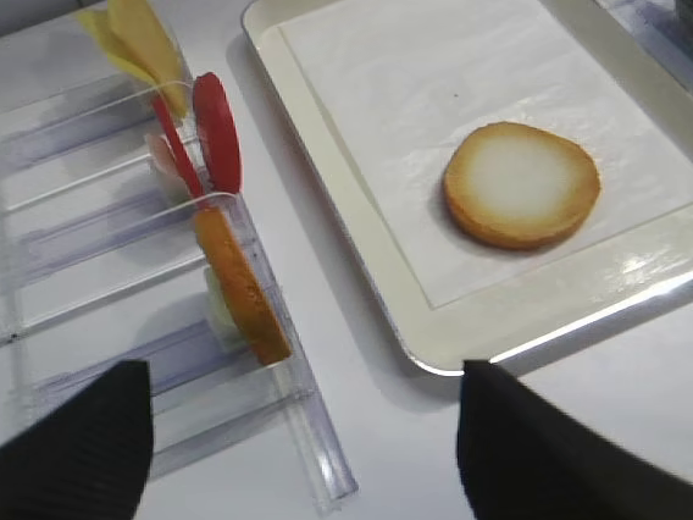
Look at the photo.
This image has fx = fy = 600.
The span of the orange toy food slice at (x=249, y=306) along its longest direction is 9.3 cm.
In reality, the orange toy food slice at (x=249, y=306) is 1.8 cm wide.
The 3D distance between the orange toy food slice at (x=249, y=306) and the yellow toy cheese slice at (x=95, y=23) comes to 27.1 cm.
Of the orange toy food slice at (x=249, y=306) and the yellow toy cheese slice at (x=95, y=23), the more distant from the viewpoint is the yellow toy cheese slice.
